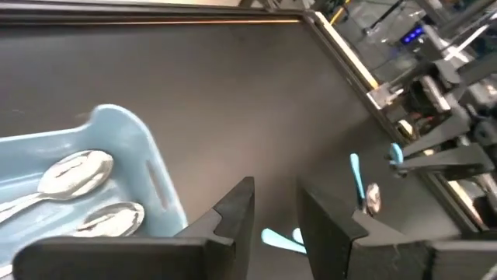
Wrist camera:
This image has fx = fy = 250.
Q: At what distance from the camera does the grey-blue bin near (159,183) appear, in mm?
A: approx. 205 mm
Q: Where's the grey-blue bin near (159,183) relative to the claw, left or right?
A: left
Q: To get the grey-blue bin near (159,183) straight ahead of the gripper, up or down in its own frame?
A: down
